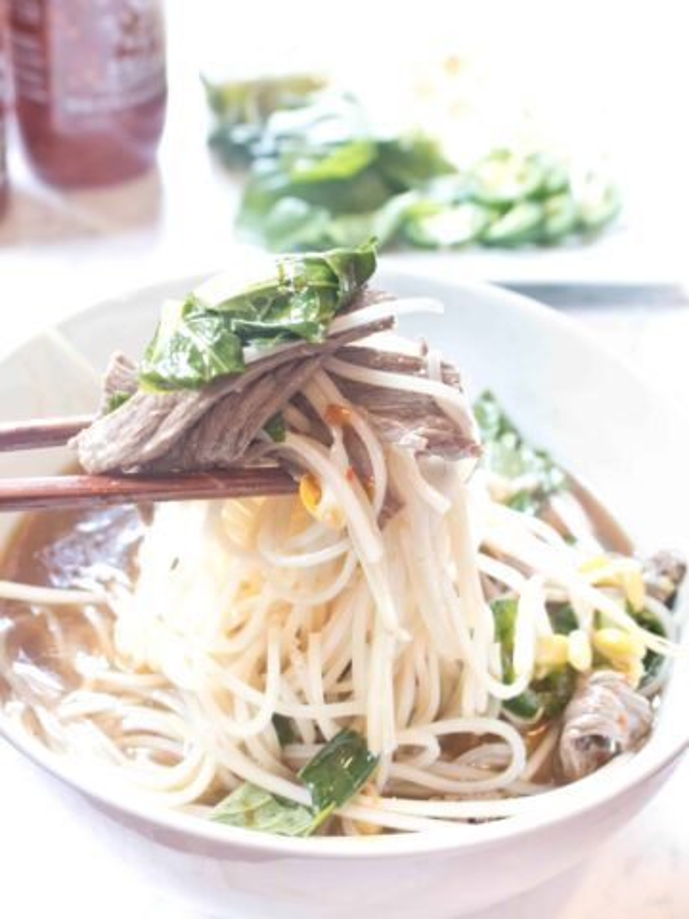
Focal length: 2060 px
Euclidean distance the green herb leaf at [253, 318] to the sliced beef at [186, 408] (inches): 1
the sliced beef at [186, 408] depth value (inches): 19
